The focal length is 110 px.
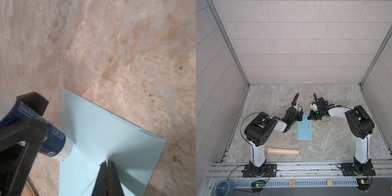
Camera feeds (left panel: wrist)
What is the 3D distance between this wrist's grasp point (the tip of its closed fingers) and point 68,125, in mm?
63

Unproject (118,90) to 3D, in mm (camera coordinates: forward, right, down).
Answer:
(79, 15, -5)

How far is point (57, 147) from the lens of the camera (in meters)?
0.11

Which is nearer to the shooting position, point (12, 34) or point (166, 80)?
point (166, 80)

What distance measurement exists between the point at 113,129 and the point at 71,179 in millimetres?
106

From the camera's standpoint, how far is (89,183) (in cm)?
11.6

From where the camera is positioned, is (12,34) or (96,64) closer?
(96,64)

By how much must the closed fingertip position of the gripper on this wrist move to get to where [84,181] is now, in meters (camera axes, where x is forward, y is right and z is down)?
(0.031, -0.022, 0.032)

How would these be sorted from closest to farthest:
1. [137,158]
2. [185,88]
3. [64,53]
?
[185,88]
[137,158]
[64,53]

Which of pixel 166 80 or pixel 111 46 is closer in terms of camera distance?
pixel 166 80

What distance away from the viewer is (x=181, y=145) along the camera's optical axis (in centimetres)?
5.5

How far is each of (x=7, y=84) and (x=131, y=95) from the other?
32.6 cm

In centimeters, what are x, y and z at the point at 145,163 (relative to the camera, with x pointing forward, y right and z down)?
(7.0, 3.3, 4.2)

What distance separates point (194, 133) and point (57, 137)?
105 millimetres

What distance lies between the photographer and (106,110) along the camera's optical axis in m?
0.09

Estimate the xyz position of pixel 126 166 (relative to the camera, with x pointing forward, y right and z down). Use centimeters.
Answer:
(8.1, 2.3, 5.0)

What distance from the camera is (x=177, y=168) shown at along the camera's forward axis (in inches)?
2.27

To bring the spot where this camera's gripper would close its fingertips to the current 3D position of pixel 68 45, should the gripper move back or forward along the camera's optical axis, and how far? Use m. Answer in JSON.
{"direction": "forward", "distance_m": 0.021}

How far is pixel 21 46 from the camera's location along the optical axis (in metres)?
0.19

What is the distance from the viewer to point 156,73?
0.198 ft

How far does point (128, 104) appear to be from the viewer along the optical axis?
75mm

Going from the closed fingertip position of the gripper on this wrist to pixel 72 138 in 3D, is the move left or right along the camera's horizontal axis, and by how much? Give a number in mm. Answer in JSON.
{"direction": "left", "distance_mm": 37}

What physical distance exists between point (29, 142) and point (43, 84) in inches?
3.77

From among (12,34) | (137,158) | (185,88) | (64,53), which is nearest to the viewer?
(185,88)

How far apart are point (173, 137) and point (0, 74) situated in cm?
41.8

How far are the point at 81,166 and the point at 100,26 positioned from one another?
12.9cm

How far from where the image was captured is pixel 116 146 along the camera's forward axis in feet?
0.28
